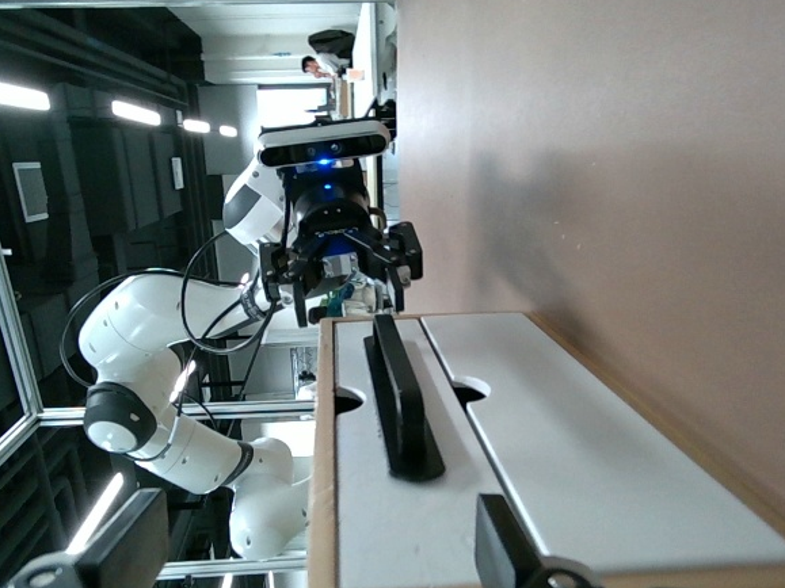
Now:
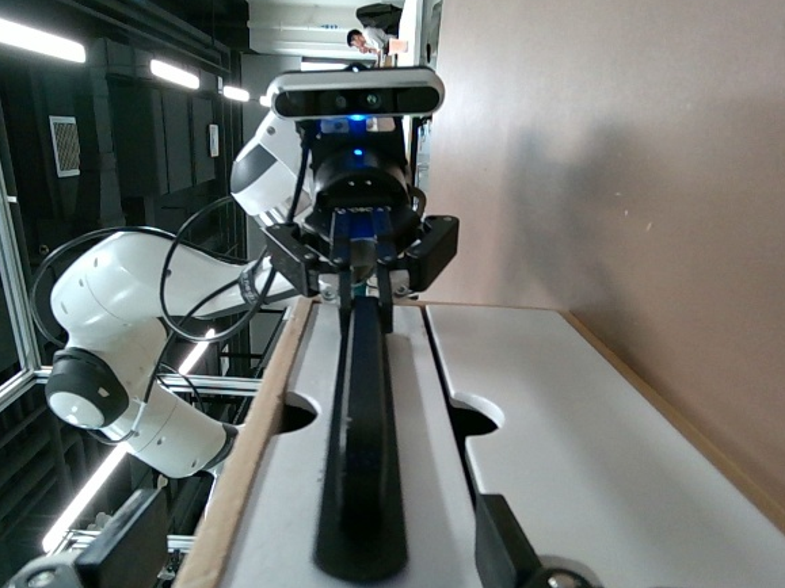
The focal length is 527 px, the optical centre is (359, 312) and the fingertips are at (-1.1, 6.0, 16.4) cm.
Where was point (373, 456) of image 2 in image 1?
[418, 412]
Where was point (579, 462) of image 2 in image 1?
[543, 410]
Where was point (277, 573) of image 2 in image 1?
[370, 484]
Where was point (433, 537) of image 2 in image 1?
[457, 455]
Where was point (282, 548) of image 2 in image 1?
[368, 472]
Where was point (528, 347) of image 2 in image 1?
[502, 340]
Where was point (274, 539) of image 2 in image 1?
[361, 468]
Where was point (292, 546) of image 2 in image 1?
[374, 470]
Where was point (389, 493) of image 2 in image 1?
[428, 434]
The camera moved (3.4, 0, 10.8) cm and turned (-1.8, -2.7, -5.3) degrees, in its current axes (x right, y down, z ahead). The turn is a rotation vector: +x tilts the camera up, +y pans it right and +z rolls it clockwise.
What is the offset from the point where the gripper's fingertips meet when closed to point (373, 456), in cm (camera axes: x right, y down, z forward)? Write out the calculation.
In image 1: (418, 412)
Lens distortion: small
With the camera's turn undone = (418, 412) rotated by (1.8, 2.7, 5.3) degrees = (434, 402)
Parallax in x = 434 - 373 = 61 px
Pixels from centre = 434 - 359 = 75 px
Depth = (focal length * move right - pixels from centre * move ahead) / parallax = (527 * 3.4 - 75 * 10.8) / 61 = (1791.8 - 810) / 61 = 981.8 / 61 = 16.1 cm
Right of the camera = (x - centre x) * depth / focal length = (373 - 359) * 16.1 / 527 = 0.4 cm
Down from the camera = (y - centre y) * depth / focal length = (456 - 312) * 16.1 / 527 = 4.4 cm
Offset = (right, down, depth) - fingertips = (0.4, 4.4, 16.1) - (-1.1, 6.0, 16.4) = (1.5, -1.6, -0.3) cm
Between the fingers? maybe
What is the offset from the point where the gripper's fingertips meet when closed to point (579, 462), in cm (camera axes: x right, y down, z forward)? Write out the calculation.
In image 1: (543, 410)
Lens distortion: small
With the camera's turn undone = (543, 410) rotated by (1.8, 2.7, 5.3) degrees = (561, 412)
Parallax in y = 412 - 462 = -50 px
Pixels from centre = 412 - 312 = 100 px
Depth = (focal length * move down - pixels from centre * move ahead) / parallax = (527 * 0 - 100 * 10.8) / (-50) = (0 - 1080) / (-50) = -1080 / (-50) = 21.6 cm
Right of the camera = (x - centre x) * depth / focal length = (579 - 359) * 21.6 / 527 = 9.0 cm
Down from the camera = (y - centre y) * depth / focal length = (462 - 312) * 21.6 / 527 = 6.1 cm
Offset = (right, down, depth) - fingertips = (9.0, 6.1, 21.6) - (-1.1, 6.0, 16.4) = (10.1, 0.1, 5.2) cm
Between the fingers? no
